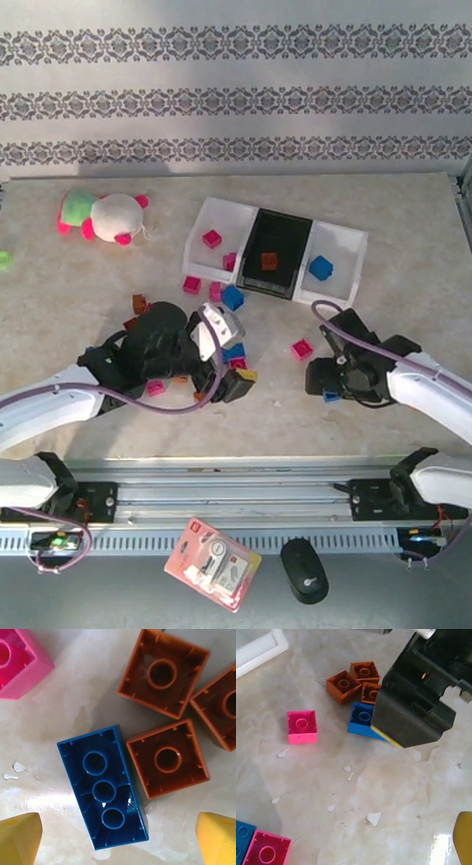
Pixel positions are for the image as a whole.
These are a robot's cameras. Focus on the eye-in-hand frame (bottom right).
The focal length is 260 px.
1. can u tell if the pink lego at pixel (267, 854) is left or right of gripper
left
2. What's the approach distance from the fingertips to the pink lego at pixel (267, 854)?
7.3 cm
